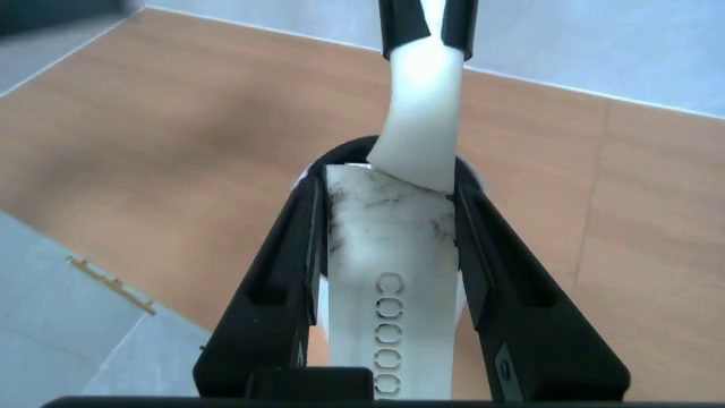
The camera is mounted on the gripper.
The knife seen at 390,282 is at a depth of 121 mm.
The surface at 679,392 is at a depth of 349 mm.
The surface at 562,226 is at a depth of 472 mm.
The surface at 356,357 is at a depth of 128 mm.
The surface at 377,73 is at a depth of 731 mm.
The surface at 649,348 is at a depth of 375 mm.
From the look of it, the surface at 588,30 is 561 mm from the camera.
